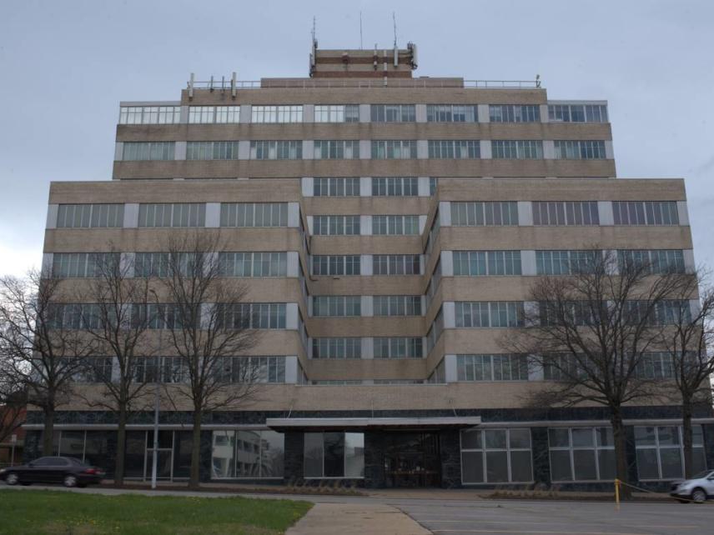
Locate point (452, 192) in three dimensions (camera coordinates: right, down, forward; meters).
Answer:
(6.20, -4.90, 48.29)

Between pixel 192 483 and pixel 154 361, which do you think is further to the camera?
pixel 154 361

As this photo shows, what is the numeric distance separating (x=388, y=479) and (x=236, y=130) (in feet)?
106

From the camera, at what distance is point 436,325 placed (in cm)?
5069

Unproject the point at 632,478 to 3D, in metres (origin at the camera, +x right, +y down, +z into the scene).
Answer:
(15.90, 12.20, 42.90)

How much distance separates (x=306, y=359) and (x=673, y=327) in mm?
24783

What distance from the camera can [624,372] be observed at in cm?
3969

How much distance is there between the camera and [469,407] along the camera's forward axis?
44.2 m

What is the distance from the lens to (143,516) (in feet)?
54.9

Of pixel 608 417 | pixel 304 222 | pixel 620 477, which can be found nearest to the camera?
pixel 620 477

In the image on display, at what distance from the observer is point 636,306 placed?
39184 millimetres

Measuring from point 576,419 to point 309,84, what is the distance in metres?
40.6

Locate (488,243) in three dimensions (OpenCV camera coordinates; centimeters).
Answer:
(831, -150, 4706)

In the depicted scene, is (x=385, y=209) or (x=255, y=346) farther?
(x=385, y=209)

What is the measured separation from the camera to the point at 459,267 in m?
46.8

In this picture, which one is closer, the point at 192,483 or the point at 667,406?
the point at 192,483

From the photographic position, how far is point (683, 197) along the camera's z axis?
48.5 m

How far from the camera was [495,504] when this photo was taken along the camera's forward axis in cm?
3002

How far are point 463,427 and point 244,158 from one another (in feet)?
98.8

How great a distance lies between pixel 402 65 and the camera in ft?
255

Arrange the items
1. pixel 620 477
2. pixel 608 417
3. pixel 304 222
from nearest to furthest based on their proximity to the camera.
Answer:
pixel 620 477
pixel 608 417
pixel 304 222

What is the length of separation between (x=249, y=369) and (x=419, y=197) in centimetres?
2308

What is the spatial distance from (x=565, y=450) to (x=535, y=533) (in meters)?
29.3
